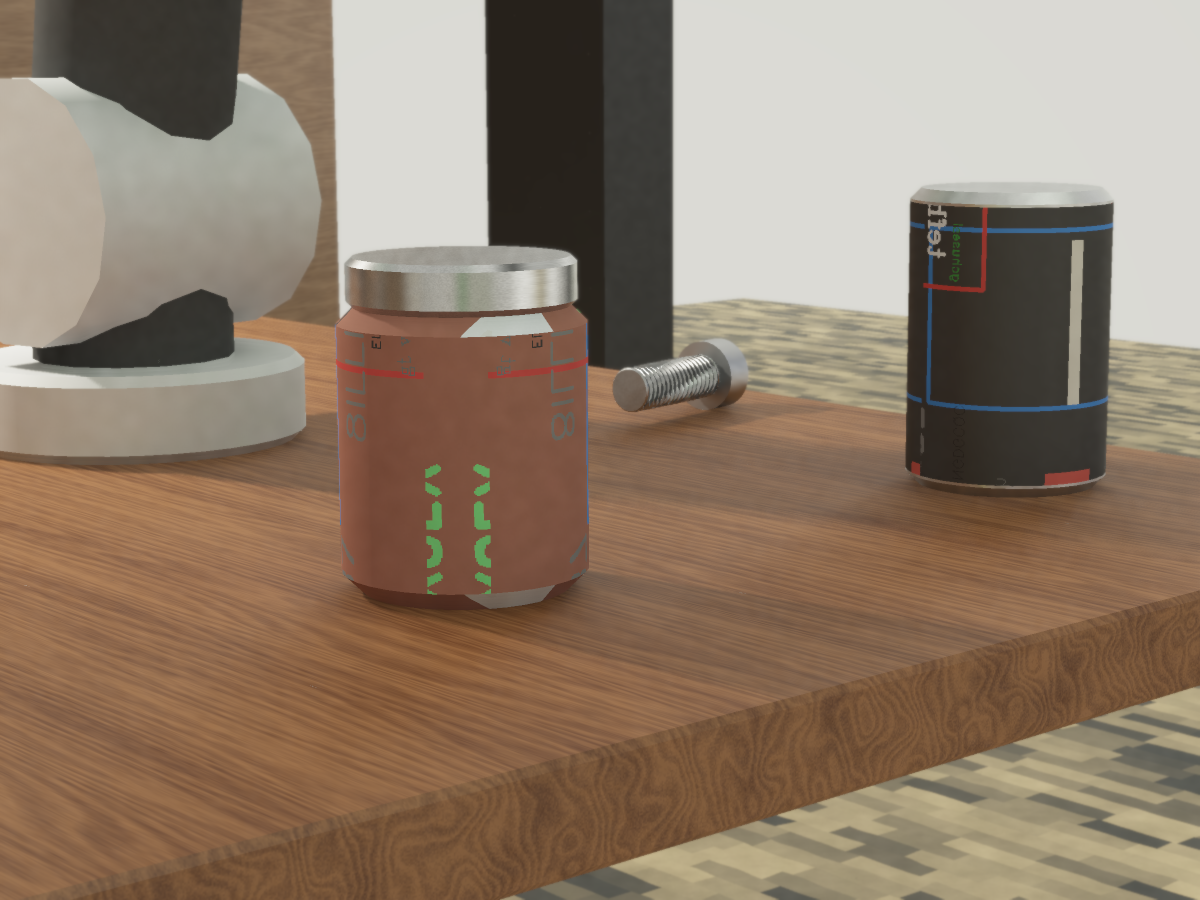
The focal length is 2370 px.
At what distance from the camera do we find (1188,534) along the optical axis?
0.793 meters

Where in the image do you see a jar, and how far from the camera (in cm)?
(462, 426), 67.8 cm

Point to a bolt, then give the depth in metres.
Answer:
(685,379), 1.036 metres

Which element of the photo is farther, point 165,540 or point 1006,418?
point 1006,418

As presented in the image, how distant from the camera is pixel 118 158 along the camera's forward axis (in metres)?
0.914

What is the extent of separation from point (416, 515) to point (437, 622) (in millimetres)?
32

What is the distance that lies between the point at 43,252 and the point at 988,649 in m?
0.451

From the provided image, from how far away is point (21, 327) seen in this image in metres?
0.946

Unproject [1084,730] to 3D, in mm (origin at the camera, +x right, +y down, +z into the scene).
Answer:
(561, 325, 2742)

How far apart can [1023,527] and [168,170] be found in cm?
36.5

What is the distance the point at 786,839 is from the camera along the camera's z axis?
2.375 metres

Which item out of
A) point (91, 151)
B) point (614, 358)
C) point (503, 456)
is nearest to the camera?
point (503, 456)

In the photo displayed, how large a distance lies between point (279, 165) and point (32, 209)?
10.5 cm

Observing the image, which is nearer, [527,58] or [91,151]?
[91,151]

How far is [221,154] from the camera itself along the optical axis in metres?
0.955

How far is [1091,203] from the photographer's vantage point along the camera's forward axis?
84.4 centimetres

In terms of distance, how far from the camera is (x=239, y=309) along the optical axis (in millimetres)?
1000

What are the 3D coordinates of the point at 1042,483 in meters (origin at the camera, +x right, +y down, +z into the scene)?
(0.159, 0.012, 0.853)

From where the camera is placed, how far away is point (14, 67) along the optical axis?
4.646m
